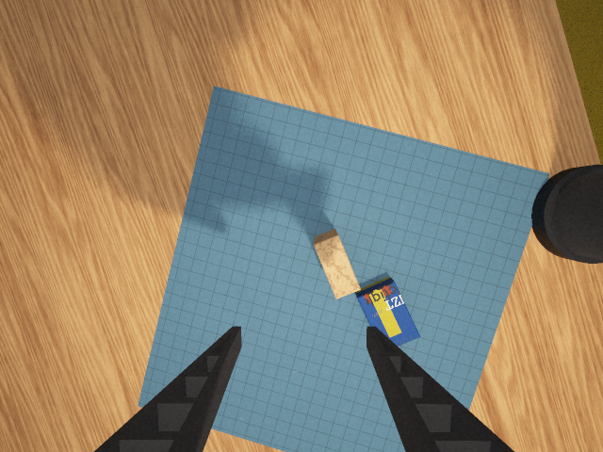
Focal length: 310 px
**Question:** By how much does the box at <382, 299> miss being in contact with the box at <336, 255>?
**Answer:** 1.9cm

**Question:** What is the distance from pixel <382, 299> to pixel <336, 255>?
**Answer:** 7.9cm

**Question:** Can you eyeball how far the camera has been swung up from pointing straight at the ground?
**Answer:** 6°

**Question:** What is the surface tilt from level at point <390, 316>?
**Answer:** 0°

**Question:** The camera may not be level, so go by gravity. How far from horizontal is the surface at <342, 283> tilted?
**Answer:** 0°

